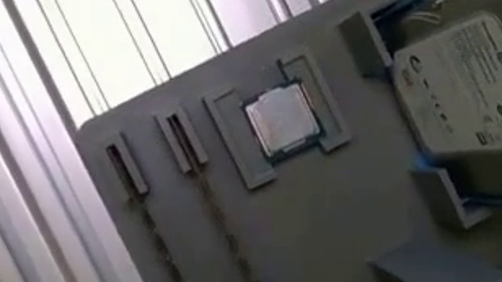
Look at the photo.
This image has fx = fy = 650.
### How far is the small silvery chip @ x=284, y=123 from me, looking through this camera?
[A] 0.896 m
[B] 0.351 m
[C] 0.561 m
B

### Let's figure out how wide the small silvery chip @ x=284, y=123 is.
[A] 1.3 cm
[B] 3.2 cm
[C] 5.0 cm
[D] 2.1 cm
B

